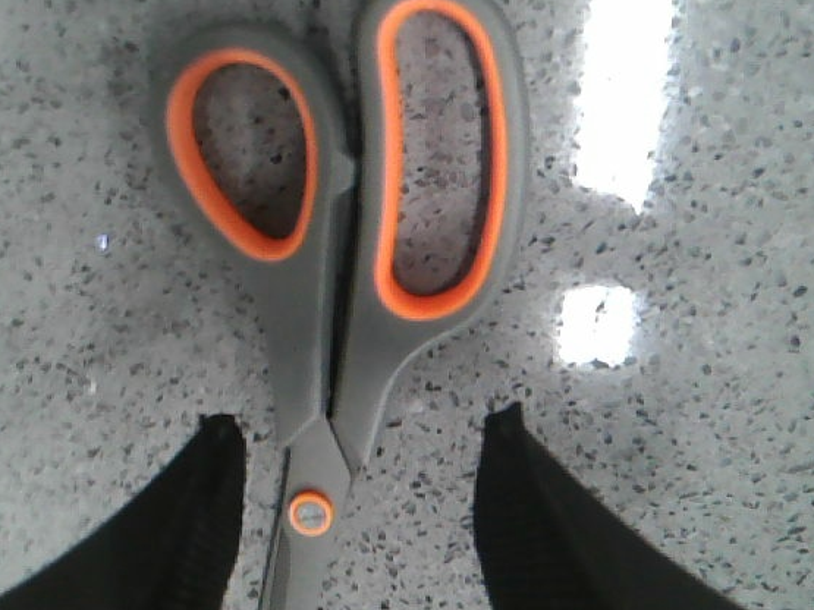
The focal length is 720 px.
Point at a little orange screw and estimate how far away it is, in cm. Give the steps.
Pixel: (311, 515)
Opposite edges: (294, 497), (327, 530)
Size in pixels = √((327 − 294)² + (530 − 497)²) = 47 px
Real size ≈ 1.1 cm
Depth = focal length × real size ÷ size in pixels = 720 × 1.1 ÷ 47 = 16.9 cm
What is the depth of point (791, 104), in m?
0.143
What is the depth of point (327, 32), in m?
0.150
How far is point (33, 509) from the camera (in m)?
0.191
